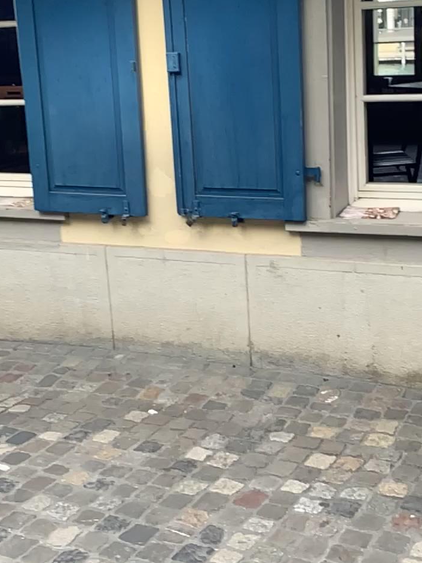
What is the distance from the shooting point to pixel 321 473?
3163mm

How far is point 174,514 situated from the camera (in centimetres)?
298

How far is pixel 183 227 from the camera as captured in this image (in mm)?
4030

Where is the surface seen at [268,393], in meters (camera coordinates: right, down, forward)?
(0.23, 0.44, 3.79)

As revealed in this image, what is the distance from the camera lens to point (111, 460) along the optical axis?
3.36m

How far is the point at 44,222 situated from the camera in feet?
14.3

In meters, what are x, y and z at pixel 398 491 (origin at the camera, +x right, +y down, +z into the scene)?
(0.59, 0.66, 3.02)

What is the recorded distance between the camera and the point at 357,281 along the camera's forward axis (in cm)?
378

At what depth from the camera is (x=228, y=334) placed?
4.12 metres

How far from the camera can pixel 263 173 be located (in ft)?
12.5

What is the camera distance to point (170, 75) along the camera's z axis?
12.7 ft
